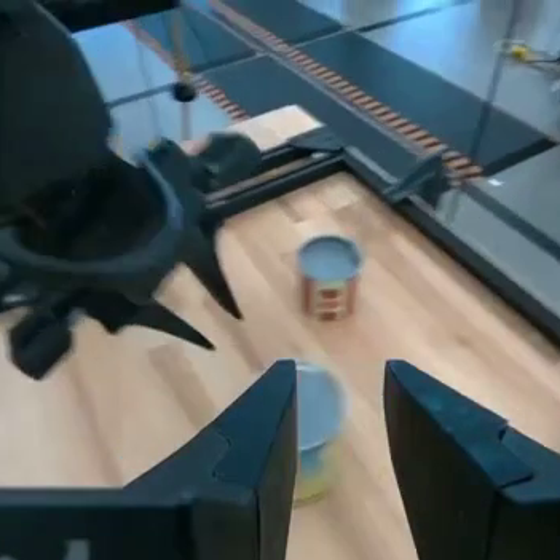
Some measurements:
end effector tip to the can at (327, 254) distance = 40.2 cm
